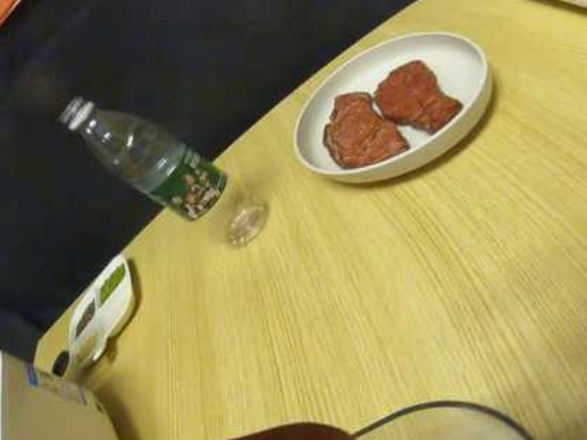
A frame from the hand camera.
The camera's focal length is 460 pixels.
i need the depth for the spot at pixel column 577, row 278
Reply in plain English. Estimated at 8.1 inches.
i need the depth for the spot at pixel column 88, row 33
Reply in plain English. Estimated at 19.1 inches.
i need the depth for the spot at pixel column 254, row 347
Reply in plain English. Estimated at 13.3 inches.
